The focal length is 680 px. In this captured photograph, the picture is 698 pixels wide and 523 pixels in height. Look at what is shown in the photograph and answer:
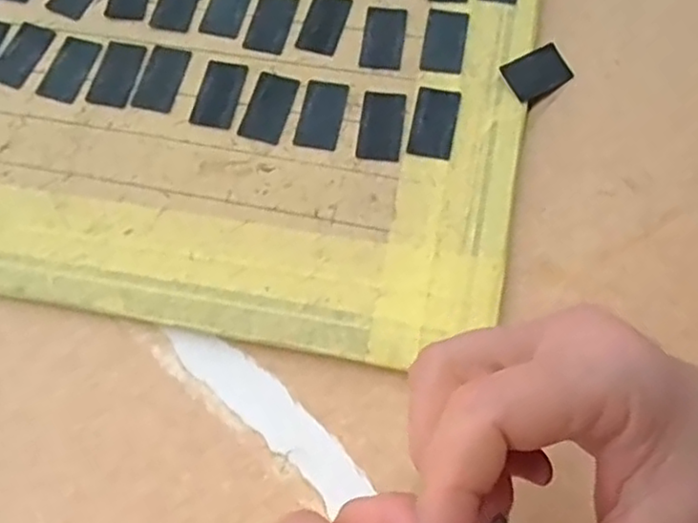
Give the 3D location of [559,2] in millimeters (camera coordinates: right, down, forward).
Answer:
(124, -153, 397)

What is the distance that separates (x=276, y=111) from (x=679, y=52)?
23.5cm

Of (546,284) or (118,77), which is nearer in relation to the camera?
(546,284)

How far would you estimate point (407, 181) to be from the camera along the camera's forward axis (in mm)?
354

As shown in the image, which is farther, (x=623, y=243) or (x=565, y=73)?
(x=565, y=73)

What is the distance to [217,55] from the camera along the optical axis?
0.39 metres

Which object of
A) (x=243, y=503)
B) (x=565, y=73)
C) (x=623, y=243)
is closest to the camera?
(x=243, y=503)

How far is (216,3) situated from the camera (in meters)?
0.40

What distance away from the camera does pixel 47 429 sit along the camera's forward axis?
0.33 metres

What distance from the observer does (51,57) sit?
0.39m

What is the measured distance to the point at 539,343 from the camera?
0.20 metres

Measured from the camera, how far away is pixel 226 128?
0.37 m

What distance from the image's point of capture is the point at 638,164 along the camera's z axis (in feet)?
1.19

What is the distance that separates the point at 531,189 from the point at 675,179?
0.249 ft

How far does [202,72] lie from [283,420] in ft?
0.66

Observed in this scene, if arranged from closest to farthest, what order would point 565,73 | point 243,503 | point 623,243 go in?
point 243,503, point 623,243, point 565,73

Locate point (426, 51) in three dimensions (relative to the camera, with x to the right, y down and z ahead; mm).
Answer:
(44, -120, 383)

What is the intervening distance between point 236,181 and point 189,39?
98 millimetres

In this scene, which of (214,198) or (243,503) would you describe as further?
(214,198)

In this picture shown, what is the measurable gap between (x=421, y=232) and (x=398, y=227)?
12mm

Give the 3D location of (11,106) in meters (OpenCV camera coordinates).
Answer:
(-0.190, -0.088, 0.383)

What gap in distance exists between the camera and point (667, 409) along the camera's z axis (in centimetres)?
18.3

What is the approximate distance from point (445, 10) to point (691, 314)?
0.706 ft
